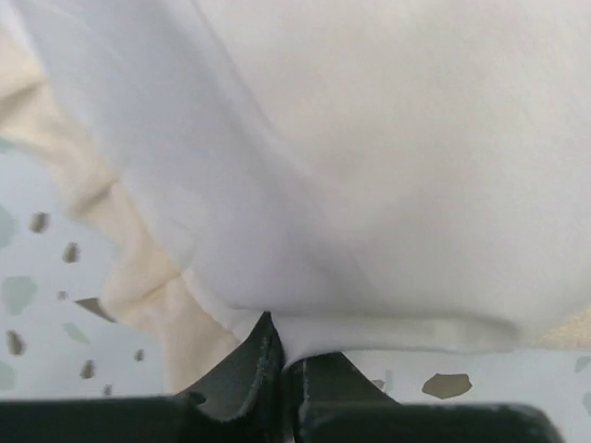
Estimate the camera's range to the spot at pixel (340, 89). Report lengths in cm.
About 16.5 cm.
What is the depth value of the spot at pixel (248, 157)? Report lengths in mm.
About 170 mm.
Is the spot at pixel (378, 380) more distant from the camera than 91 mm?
Yes.
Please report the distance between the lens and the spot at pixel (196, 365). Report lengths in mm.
About 183 mm.
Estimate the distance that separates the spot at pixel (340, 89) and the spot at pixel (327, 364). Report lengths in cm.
About 11.1 cm.
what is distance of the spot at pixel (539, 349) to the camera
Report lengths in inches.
About 6.8 in.
